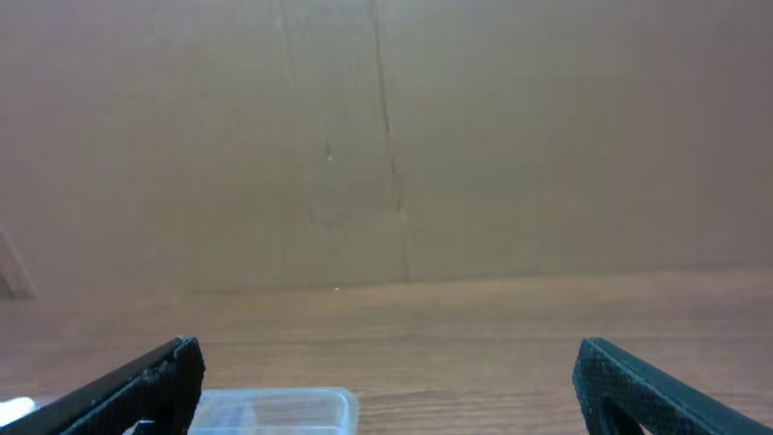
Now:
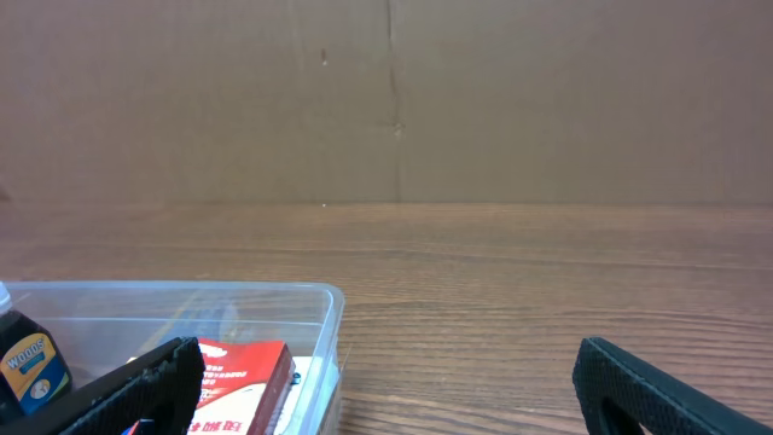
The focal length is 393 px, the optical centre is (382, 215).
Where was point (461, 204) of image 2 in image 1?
[469, 281]
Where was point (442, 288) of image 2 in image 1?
[455, 374]
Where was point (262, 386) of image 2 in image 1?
out of view
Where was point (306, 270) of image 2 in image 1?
[320, 360]
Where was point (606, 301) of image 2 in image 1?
hidden
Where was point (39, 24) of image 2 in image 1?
[77, 142]
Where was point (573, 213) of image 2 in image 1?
[578, 284]
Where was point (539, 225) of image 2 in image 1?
[546, 299]
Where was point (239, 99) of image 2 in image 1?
[253, 195]
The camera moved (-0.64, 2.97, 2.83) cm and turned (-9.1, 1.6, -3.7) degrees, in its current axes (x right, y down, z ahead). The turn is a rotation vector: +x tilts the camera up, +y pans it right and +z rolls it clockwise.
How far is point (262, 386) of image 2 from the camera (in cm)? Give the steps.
Match in image 1: out of view, so can't triangulate
Depth by eye ≈ 23.1 cm
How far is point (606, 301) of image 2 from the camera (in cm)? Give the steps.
Match in image 1: hidden, so can't triangulate
Depth by eye ≈ 39.0 cm
